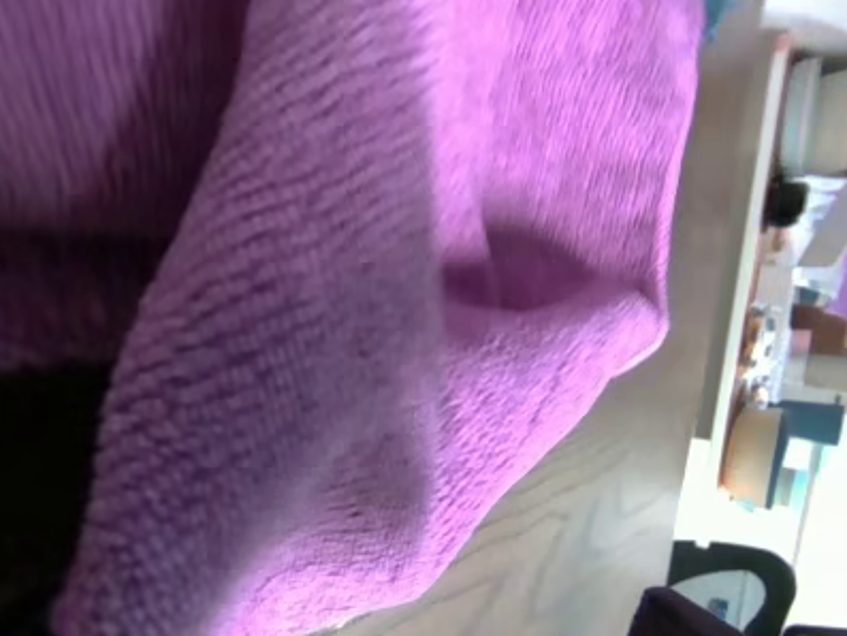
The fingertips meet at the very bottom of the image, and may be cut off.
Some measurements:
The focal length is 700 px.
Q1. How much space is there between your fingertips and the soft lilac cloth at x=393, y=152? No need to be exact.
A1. Approximately 6 centimetres

